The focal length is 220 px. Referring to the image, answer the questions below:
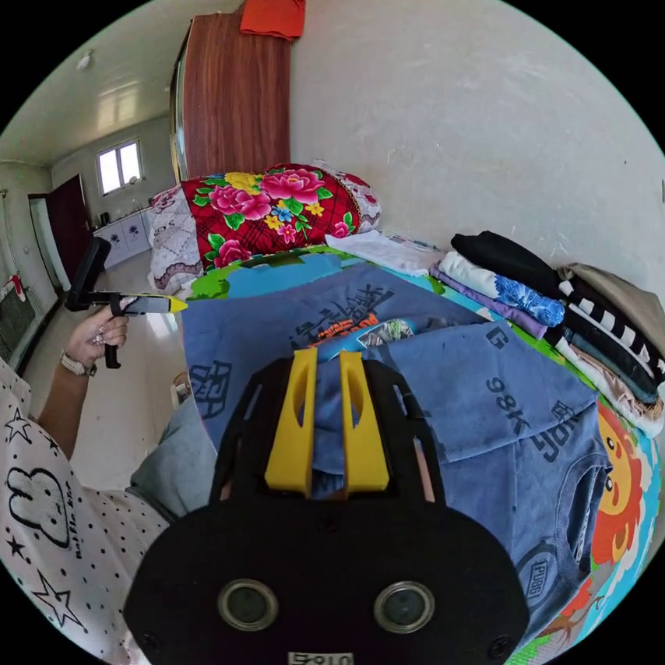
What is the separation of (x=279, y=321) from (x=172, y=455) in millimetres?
371

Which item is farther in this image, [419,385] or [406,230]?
[406,230]

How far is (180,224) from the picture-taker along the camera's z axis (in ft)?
2.058

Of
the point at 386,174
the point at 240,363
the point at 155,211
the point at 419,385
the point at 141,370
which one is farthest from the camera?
the point at 141,370

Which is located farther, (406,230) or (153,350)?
(153,350)

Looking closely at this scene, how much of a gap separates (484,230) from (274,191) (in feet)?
3.056

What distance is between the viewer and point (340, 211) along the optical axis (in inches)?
35.85

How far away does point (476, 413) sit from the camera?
10.41 inches

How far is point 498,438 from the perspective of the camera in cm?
22.7

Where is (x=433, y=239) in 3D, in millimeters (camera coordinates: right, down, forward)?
(503, -473, 986)

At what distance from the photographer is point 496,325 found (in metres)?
0.417

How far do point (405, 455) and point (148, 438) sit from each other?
1319 mm

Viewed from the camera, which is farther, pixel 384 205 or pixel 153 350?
pixel 153 350

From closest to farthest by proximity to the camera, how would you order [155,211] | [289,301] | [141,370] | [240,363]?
[240,363], [289,301], [155,211], [141,370]

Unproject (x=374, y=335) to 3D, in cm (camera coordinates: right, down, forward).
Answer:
(7.7, 0.4, 39.2)

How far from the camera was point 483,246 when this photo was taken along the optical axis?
56.8cm

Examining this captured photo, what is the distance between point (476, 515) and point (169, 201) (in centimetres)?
127.1

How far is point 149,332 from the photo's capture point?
1.439 metres

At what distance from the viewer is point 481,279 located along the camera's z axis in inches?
21.31

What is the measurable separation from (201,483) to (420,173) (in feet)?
4.489

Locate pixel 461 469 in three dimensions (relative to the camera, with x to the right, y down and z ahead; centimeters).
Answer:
(15.9, 16.1, 20.5)

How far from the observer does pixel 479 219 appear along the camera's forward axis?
77.0 cm

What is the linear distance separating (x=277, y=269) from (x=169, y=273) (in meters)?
0.360
